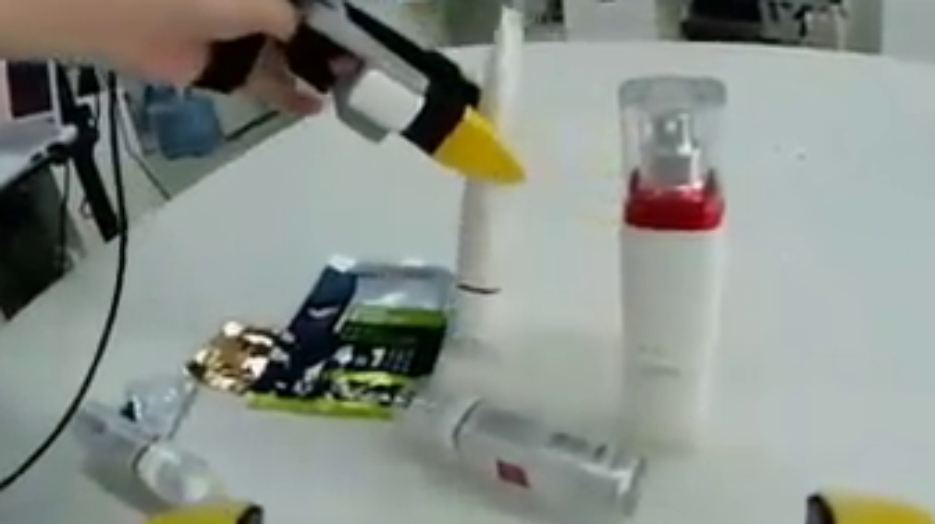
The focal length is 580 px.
The white bottle @ x=670, y=239 measures 3.8 cm across.
Seen from the camera, the white bottle @ x=670, y=239 lies at a depth of 20.4 cm.
